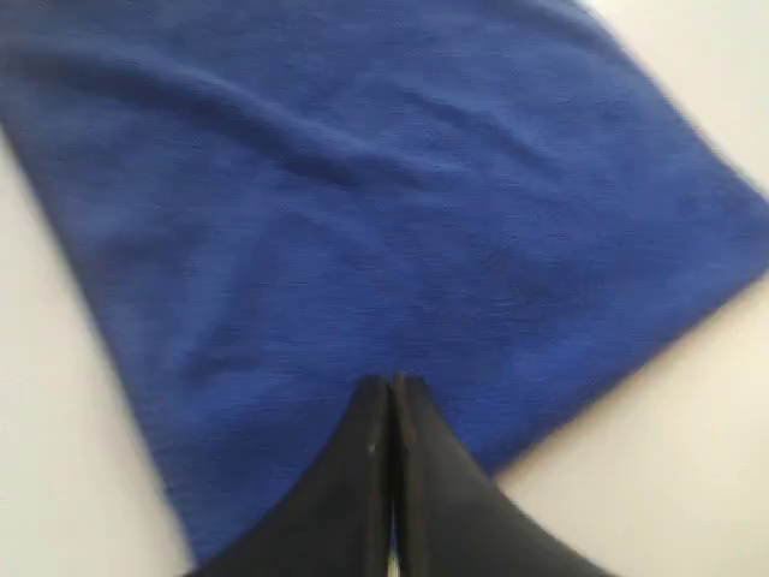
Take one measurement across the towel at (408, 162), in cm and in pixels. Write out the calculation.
True span ≈ 28.8 cm
Endpoints: (91, 305), (633, 62)
Span in pixels = sqrt((633 - 91)^2 + (305 - 62)^2) = 594 px
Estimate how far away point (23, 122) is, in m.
0.240
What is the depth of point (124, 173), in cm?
24.0
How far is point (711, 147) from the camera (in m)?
0.309
